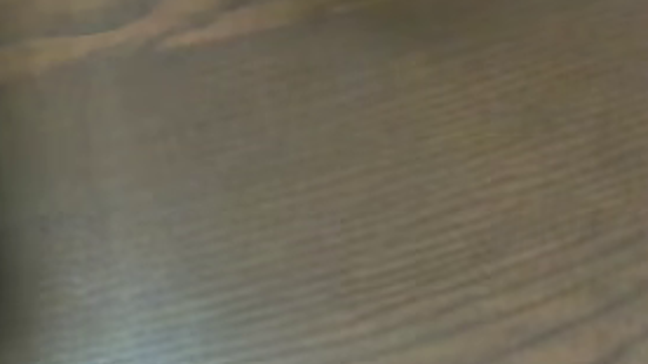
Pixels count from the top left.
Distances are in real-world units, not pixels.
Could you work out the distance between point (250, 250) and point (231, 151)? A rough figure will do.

4 centimetres

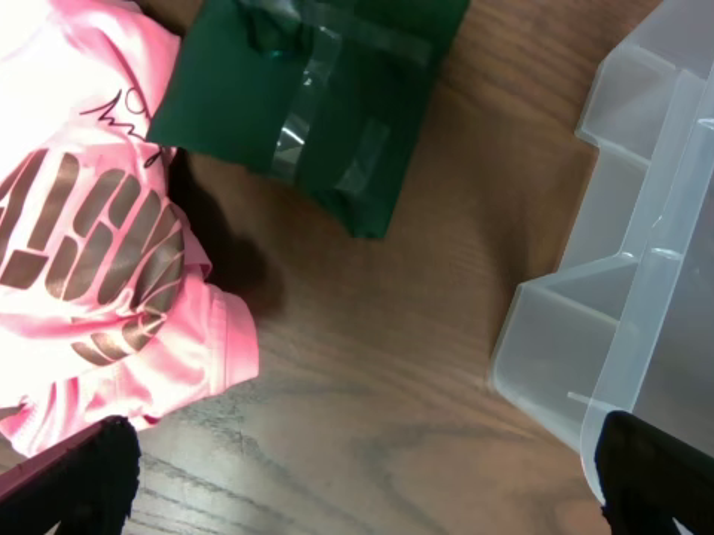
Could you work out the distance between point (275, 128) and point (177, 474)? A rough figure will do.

19 centimetres

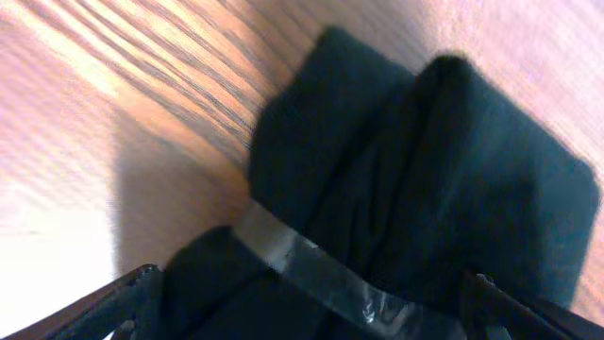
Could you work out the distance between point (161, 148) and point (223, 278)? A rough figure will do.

6 centimetres

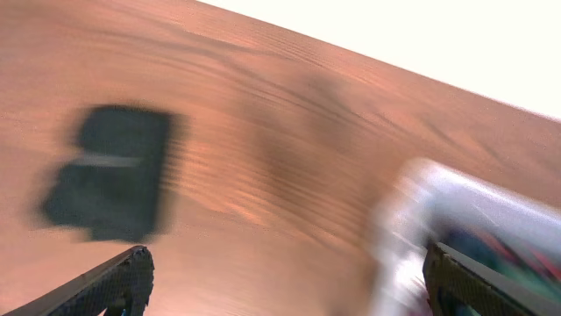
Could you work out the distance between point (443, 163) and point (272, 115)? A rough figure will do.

28 centimetres

